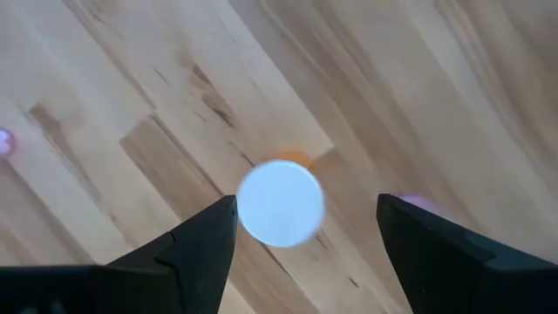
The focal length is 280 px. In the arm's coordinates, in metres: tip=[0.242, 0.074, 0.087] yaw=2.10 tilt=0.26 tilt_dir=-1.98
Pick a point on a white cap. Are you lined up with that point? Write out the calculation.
White cap: at (280, 197)
Going straight down, the gripper lands at: (315, 192)
Error right in the image ~ -0.016 m
Error up in the image ~ -0.003 m
Image right, in the arm's axes = (cos(yaw), sin(yaw)) = (cos(2.10), sin(2.10)) = (-0.505, 0.863)
Image up, in the arm's axes = (-sin(yaw), cos(yaw)) = (-0.863, -0.505)
Move = error right * image right + error up * image up = -0.016 * (-0.505, 0.863) + (-0.003) * (-0.863, -0.505) = (0.011, -0.012) m
Target = tip + move = (0.242, 0.074) + (0.011, -0.012) = (0.253, 0.062) m
Distance to move = sqrt(0.011**2 + (-0.012)**2) = 0.016 m
Lined up (within 0.02 m)? 0.016 < 0.02, so yes
